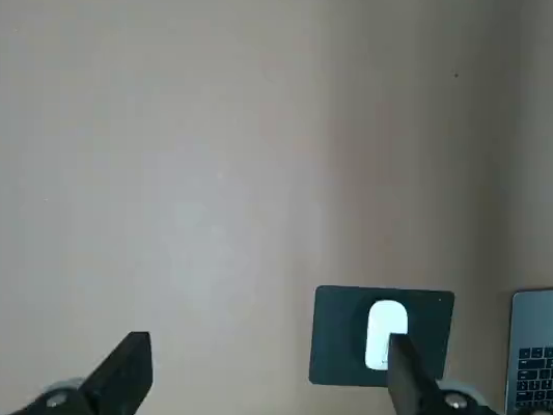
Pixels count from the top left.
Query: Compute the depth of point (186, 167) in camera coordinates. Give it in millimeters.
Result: 561 millimeters
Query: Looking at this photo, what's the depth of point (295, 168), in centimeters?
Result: 55.7 centimeters
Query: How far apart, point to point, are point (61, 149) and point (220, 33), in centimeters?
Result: 26.8 centimeters
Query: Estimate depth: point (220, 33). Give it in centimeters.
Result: 52.6 centimeters
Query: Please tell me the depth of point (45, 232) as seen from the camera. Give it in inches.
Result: 23.1 inches
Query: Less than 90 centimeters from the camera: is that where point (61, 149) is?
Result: yes
